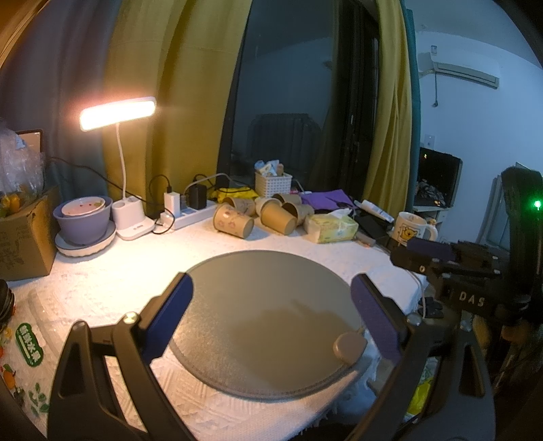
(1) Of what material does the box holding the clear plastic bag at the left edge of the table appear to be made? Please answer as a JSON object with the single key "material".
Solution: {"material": "cardboard"}
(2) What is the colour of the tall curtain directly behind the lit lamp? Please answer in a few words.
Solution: Golden yellow
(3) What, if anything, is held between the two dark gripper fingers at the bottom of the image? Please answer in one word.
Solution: Nothing
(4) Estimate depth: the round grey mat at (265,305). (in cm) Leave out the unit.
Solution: 30.1
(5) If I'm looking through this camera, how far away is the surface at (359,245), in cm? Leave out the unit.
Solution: 51.6
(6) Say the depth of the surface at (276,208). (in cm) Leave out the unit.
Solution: 55.1
